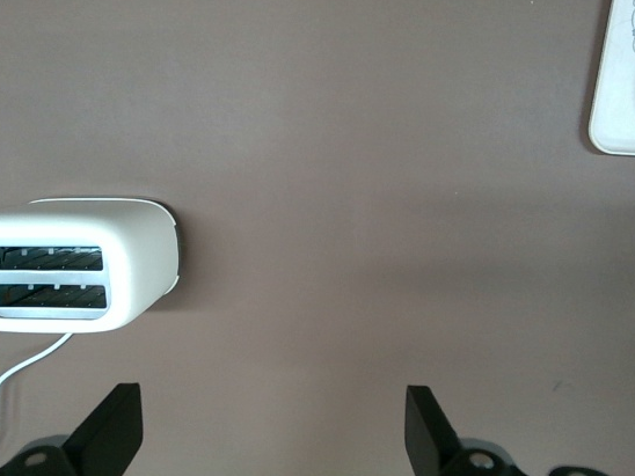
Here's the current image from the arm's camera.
Input: Camera-to-spot at [163, 160] range? Answer in cm. Tell me briefly.
Output: About 59.2 centimetres.
Input: Is the spot at [599, 338] nearer to the camera than the spot at [75, 226], or the other way round? Tell me briefly.
Output: The spot at [75, 226], it seems.
Input: what depth is the spot at [37, 327] at
Answer in cm. Tell me briefly.
Output: Estimated at 47.3 centimetres.
Input: How far does the camera sit from the spot at [423, 322]? Answer in cm. Tell me briefly.
Output: Roughly 63.1 centimetres.
